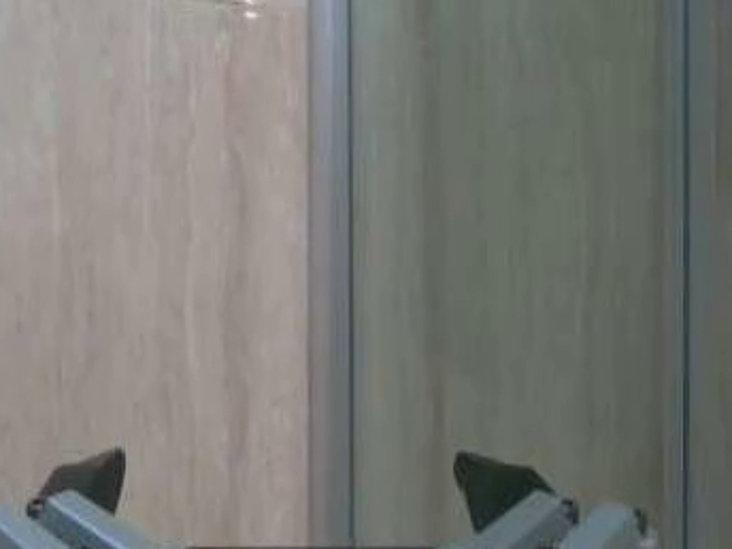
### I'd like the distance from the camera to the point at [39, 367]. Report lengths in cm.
59.6 centimetres.

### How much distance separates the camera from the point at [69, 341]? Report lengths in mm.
611 millimetres.

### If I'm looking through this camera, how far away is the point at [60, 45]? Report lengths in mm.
594 millimetres.

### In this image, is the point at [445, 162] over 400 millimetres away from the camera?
Yep.

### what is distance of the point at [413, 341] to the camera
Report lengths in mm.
680 millimetres.

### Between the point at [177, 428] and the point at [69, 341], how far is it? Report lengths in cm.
12.7 centimetres.

